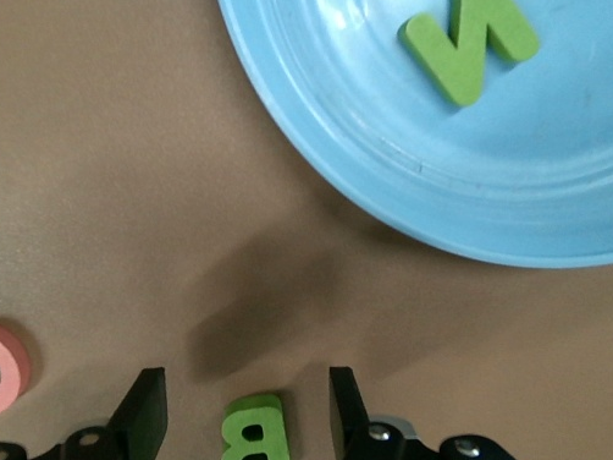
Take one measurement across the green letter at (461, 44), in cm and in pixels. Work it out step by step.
Actual size ≈ 3.1 cm
Edges: (428, 72), (513, 2)
Size in pixels = sqrt((513 - 428)^2 + (72 - 2)^2) = 110 px
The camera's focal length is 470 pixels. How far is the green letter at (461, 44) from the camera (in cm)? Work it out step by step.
Depth = focal length * actual size / size in pixels = 470 * 3.1 / 110 = 13.2 cm
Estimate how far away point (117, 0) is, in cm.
14.8
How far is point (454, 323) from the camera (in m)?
0.167
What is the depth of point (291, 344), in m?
0.169
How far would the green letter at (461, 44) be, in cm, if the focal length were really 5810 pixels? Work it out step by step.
Depth = focal length * actual size / size in pixels = 5810 * 3.1 / 110 = 163.7 cm
